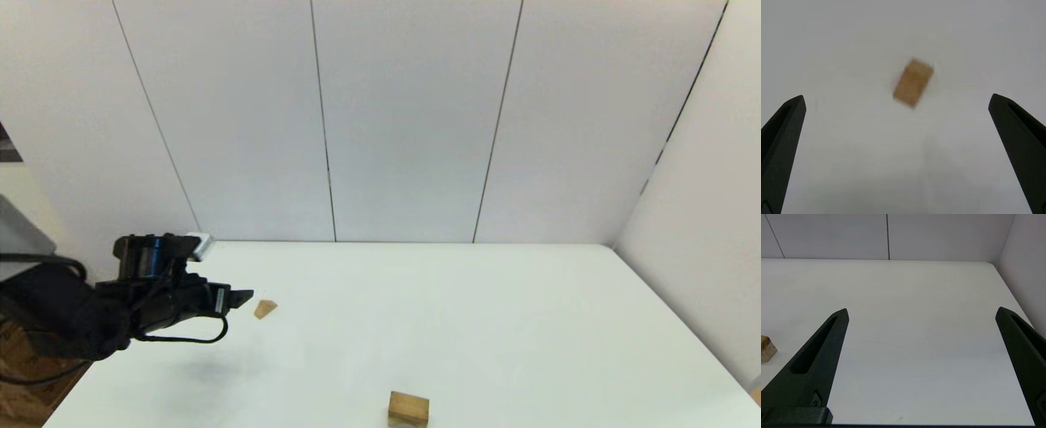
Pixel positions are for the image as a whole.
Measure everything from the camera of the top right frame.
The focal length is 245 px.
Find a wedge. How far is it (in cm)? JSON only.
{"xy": [913, 82], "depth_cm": 22.9}
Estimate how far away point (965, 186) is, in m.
0.229
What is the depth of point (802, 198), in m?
0.224
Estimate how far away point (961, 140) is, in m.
0.237
